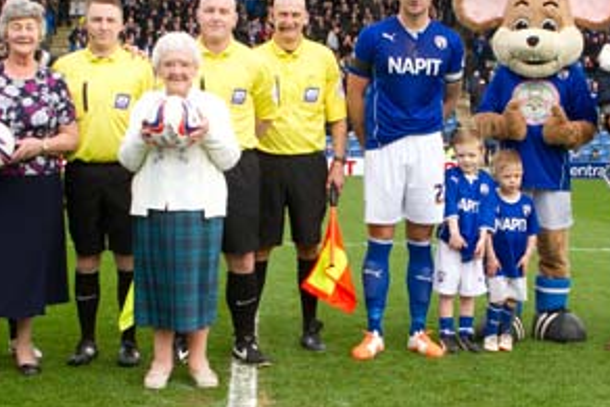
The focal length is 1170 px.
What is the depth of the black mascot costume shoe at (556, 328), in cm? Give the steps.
Edges: (533, 328), (585, 328)
True span parallel to the image plane ≈ 30.7 cm
Span in the image = 585 − 533 = 52 px
Distance from the camera = focal length × true span ÷ span in the image = 1170 × 30.7 ÷ 52 = 690.8 cm
